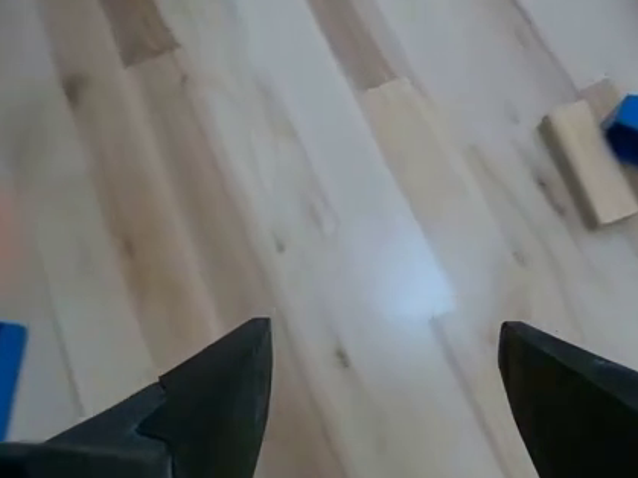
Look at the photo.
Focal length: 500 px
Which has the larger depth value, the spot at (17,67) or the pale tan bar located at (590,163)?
the spot at (17,67)
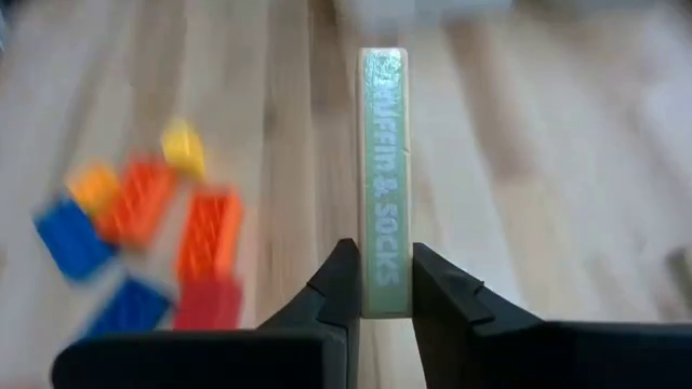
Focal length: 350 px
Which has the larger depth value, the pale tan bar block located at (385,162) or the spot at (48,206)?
the spot at (48,206)
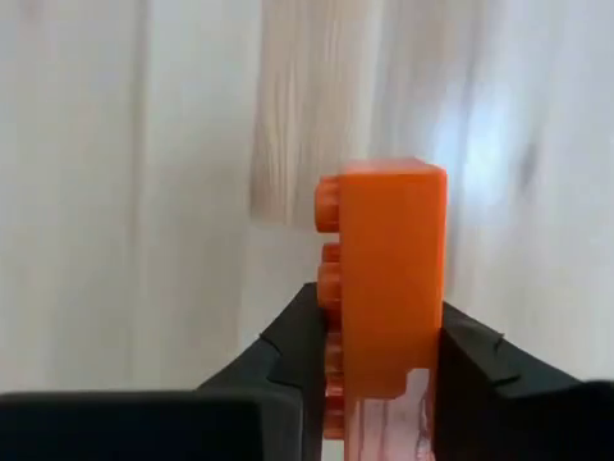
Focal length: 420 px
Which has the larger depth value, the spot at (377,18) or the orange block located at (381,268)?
the spot at (377,18)
